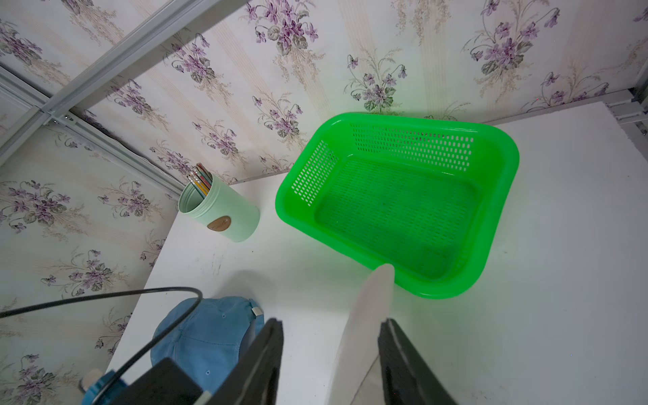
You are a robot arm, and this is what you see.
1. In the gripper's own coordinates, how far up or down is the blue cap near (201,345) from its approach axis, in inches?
Down: 11.1in
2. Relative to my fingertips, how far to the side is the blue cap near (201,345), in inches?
Left: 8.3in
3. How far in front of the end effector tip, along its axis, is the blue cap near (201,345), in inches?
6.9in
